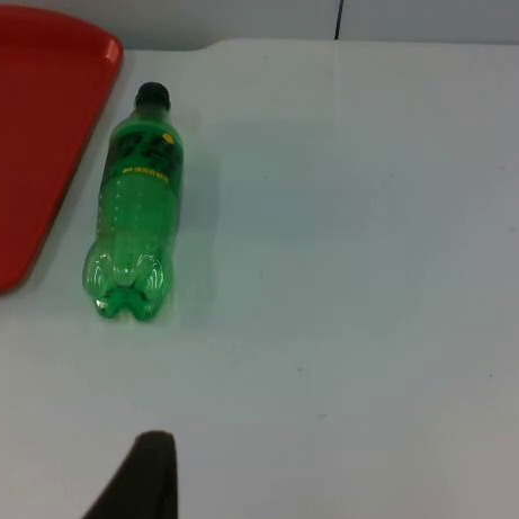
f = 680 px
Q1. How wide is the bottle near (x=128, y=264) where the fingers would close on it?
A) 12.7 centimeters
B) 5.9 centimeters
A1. B) 5.9 centimeters

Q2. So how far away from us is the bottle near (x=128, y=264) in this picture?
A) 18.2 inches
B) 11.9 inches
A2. A) 18.2 inches

